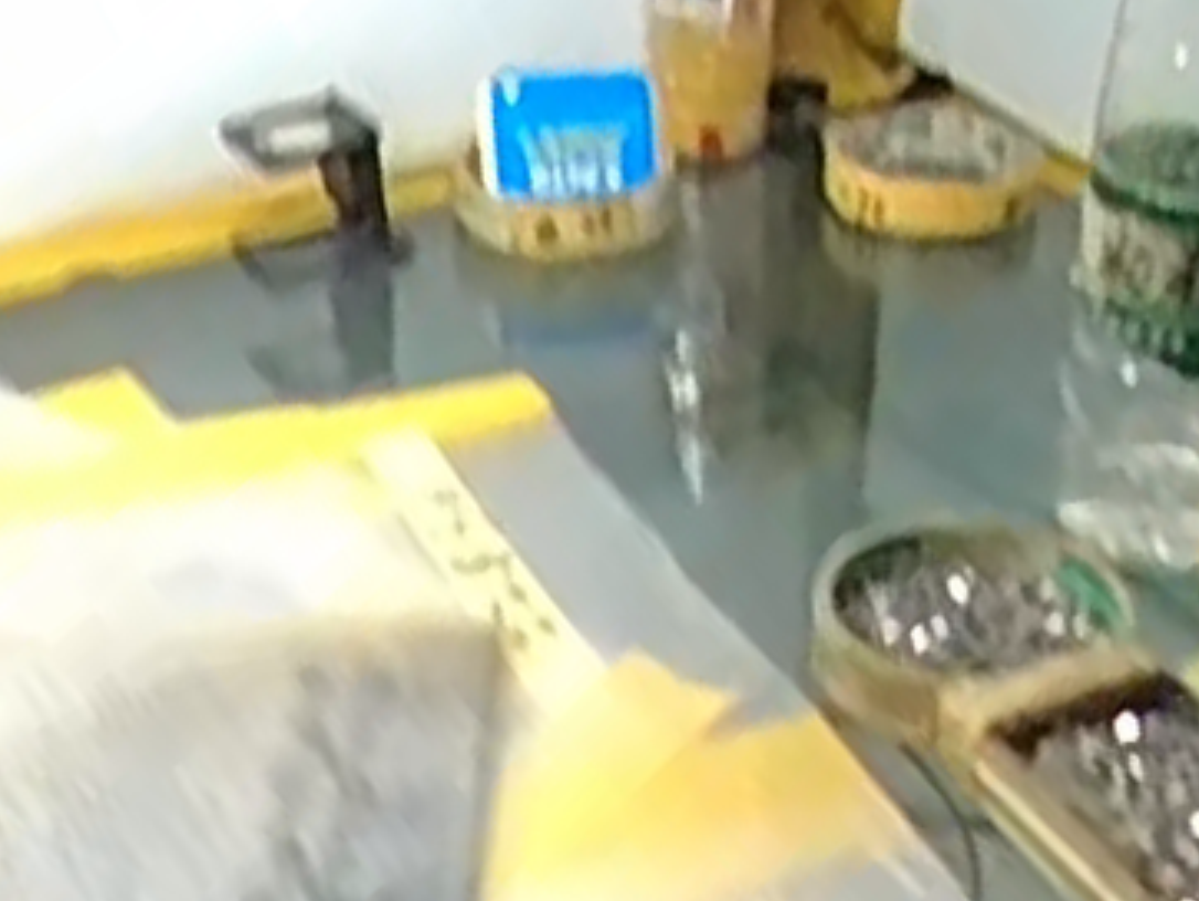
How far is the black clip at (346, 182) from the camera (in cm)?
78.9
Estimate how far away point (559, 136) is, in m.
0.805
